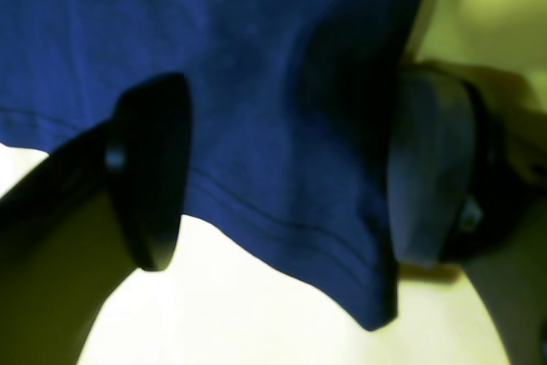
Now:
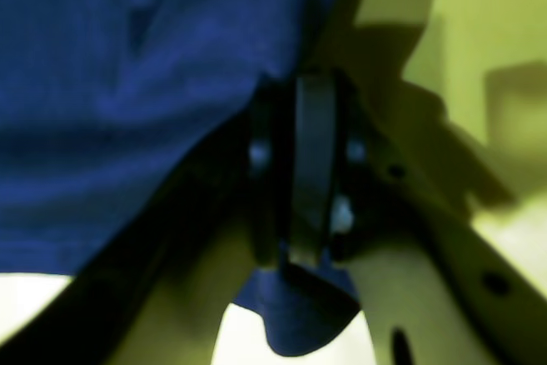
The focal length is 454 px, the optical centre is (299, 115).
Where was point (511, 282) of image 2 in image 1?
on the gripper
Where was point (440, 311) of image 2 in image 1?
on the gripper
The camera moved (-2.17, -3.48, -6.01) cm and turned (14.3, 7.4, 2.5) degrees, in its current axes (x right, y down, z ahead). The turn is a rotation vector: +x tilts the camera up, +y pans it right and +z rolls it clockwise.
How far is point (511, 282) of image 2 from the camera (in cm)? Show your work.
In image 1: it moves with the camera, so can't triangulate
Estimated depth: about 6.3 cm
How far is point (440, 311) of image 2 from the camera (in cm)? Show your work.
In image 1: it moves with the camera, so can't triangulate
Estimated depth: about 6.4 cm
